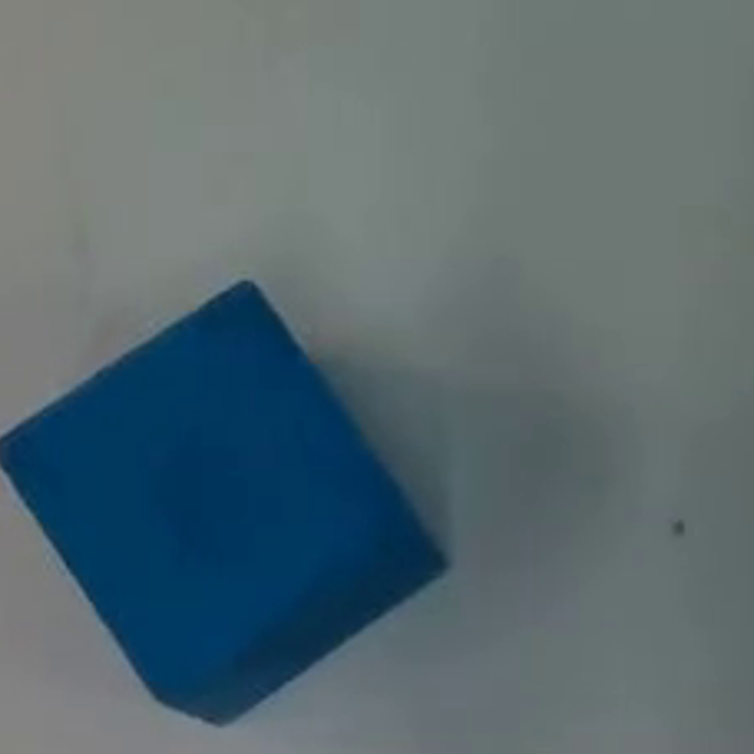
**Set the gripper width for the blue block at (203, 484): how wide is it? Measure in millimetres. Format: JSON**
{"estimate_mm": 48}

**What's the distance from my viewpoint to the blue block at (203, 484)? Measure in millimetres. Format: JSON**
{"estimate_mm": 313}

